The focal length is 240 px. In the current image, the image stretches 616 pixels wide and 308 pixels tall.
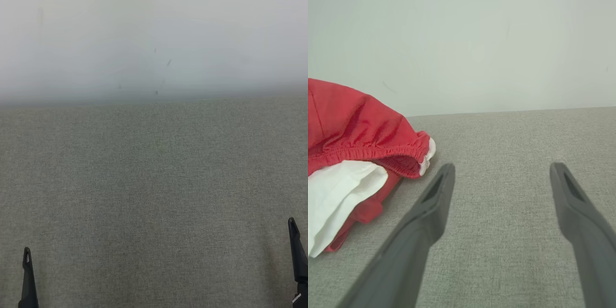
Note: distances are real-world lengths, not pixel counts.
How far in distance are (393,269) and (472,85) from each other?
59.7 cm

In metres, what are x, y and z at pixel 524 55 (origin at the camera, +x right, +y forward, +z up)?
(0.151, 0.559, 0.240)

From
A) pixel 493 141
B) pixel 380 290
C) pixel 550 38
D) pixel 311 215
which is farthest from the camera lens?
pixel 550 38

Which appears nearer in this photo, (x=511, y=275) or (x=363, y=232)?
(x=511, y=275)

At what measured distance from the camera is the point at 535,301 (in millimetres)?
159

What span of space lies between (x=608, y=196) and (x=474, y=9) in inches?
19.74

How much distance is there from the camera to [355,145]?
0.265 meters

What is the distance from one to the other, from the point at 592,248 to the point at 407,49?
63.7cm

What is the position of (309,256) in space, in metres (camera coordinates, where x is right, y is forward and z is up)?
(-0.142, 0.232, -0.096)

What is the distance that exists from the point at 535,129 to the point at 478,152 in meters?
0.103

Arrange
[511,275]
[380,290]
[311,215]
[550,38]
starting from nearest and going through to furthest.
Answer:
[380,290] → [511,275] → [311,215] → [550,38]

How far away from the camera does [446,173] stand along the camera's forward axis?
0.103m

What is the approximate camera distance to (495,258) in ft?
0.626

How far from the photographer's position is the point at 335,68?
668 mm

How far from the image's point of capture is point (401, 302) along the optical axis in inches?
2.49

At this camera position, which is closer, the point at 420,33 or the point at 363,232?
the point at 363,232

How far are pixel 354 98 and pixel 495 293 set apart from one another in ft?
0.783

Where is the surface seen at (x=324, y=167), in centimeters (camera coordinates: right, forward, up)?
(-13.1, 24.3, -1.4)

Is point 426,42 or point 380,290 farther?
point 426,42

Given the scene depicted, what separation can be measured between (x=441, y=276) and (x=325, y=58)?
2.196 feet

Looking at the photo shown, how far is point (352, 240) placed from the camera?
0.236 metres

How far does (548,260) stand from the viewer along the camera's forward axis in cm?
17.9

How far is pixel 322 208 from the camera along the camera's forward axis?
0.223 m
